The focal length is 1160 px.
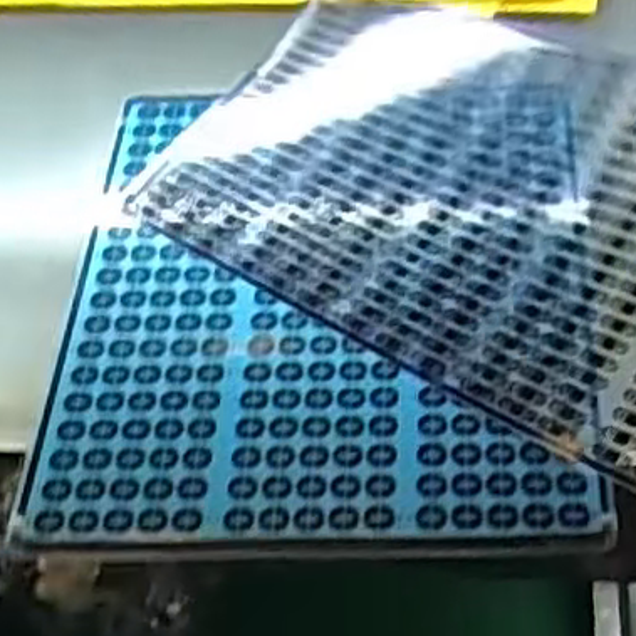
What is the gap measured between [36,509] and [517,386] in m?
0.297

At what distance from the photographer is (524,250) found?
75.5 cm

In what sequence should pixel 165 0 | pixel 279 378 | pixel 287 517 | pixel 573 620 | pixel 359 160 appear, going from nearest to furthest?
pixel 287 517 → pixel 279 378 → pixel 359 160 → pixel 165 0 → pixel 573 620

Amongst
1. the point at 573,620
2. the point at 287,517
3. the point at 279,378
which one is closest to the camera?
the point at 287,517

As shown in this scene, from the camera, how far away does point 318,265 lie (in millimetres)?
798

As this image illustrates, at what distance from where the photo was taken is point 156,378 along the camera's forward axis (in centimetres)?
75.4

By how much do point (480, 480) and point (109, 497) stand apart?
22.0cm

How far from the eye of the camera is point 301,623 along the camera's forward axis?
1223 mm

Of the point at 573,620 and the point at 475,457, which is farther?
the point at 573,620

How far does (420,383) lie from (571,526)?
13.6cm

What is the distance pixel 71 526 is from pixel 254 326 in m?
0.178

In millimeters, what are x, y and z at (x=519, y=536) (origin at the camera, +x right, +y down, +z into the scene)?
(113, 123, 639)

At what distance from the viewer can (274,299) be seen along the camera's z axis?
30.86 inches

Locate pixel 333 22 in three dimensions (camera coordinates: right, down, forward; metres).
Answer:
(0.013, -0.234, 0.948)

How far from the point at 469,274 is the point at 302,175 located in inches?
6.45

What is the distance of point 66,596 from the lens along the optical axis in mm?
723

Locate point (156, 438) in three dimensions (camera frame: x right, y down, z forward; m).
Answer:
(-0.099, 0.075, 0.718)

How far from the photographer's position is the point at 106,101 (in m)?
1.235

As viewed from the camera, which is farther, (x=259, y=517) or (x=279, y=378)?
(x=279, y=378)

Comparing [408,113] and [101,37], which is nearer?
[408,113]

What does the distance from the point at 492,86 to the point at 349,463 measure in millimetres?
347

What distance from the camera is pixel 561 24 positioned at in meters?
0.961

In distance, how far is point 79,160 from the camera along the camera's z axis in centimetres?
133.6
